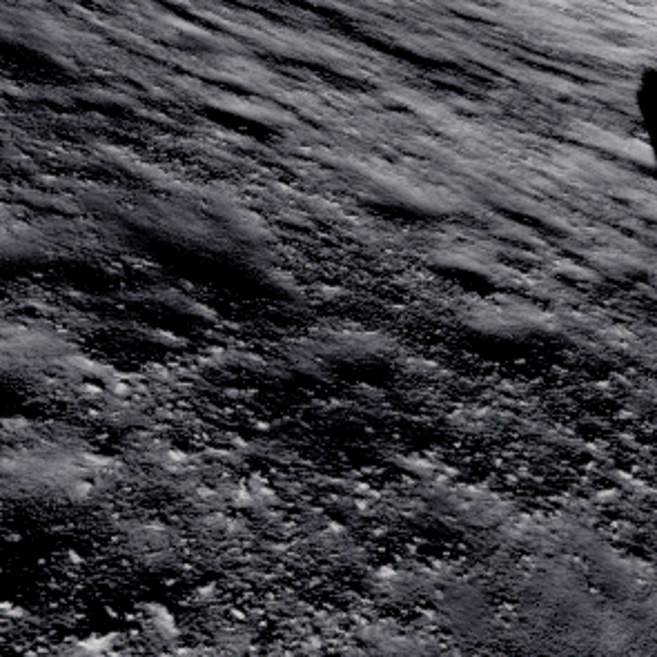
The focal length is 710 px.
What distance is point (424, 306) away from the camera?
5.96 meters

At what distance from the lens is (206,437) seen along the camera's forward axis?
405 centimetres

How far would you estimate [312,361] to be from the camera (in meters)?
4.89

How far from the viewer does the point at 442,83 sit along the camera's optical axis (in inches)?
440

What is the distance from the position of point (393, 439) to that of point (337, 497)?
2.17 feet

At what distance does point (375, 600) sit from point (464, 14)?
1442cm

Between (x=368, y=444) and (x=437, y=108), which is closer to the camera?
(x=368, y=444)

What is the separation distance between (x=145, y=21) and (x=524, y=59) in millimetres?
7635

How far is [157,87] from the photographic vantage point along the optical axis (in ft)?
26.2

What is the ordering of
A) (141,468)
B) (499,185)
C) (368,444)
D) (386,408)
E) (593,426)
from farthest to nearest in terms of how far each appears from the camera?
(499,185)
(593,426)
(386,408)
(368,444)
(141,468)

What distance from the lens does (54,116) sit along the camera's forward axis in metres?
6.71

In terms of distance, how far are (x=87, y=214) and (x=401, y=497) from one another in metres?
3.24

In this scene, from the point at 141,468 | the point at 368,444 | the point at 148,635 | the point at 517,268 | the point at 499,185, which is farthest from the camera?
the point at 499,185

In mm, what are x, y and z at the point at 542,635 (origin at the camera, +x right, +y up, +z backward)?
(1066, -1502, -3522)

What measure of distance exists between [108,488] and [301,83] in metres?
7.14

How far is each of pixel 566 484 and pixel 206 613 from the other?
8.03 feet

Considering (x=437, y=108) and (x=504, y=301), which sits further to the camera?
(x=437, y=108)

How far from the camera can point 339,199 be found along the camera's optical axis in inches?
280

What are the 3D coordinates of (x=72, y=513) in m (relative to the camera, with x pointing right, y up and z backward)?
(-1.14, -0.82, -3.44)

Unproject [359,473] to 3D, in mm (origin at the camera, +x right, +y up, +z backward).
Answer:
(199, -813, -4127)

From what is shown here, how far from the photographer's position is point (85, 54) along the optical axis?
814 cm

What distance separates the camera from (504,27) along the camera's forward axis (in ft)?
49.3

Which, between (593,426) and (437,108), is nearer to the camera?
(593,426)
